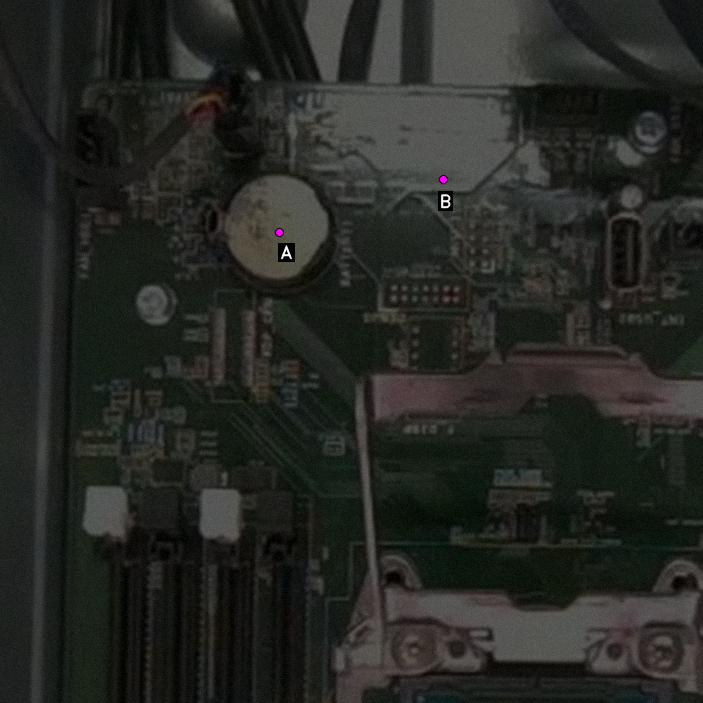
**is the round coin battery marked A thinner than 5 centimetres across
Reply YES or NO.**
YES

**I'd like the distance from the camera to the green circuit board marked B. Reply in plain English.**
Looking through the camera, the green circuit board marked B is about 21.5 centimetres away.

